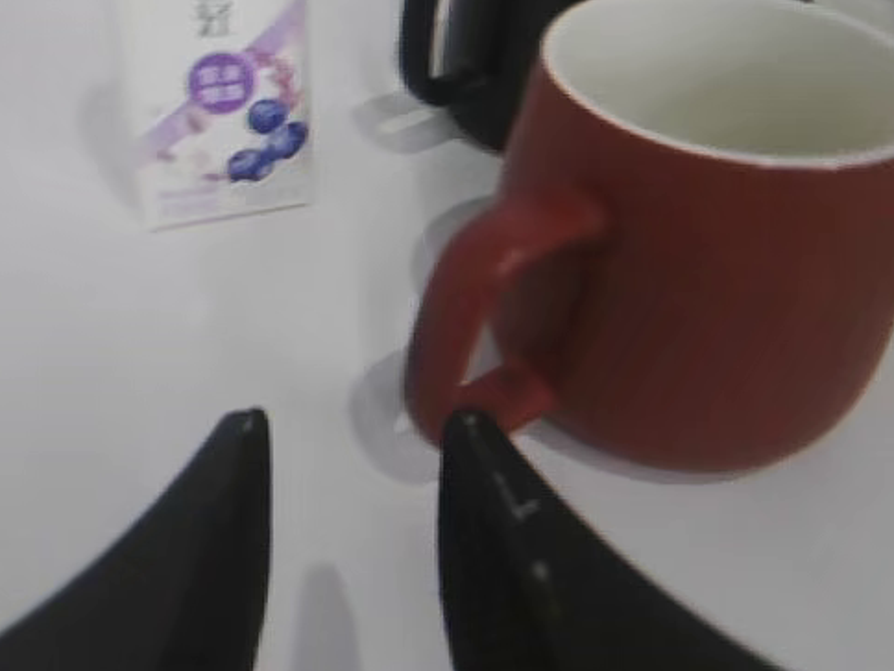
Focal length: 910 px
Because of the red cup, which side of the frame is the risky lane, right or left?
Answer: right
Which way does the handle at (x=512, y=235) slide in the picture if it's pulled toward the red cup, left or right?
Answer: right
